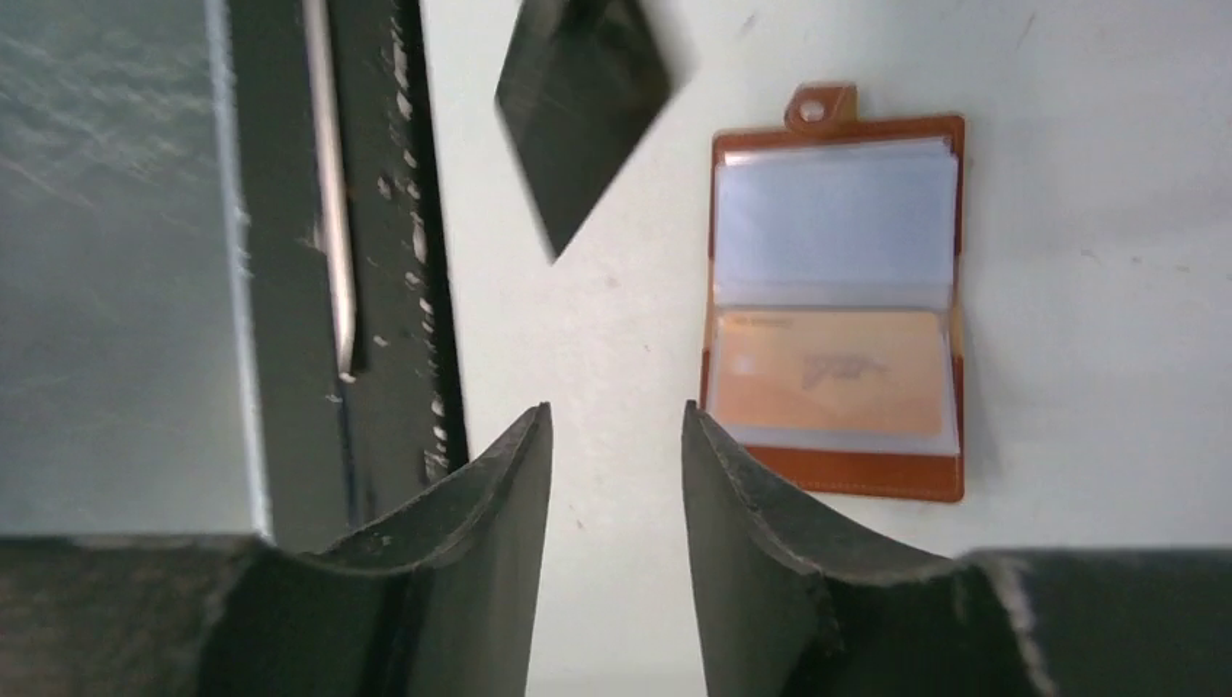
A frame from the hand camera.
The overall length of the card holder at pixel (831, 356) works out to 16.4 cm.
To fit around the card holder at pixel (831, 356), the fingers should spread 10.0 cm.
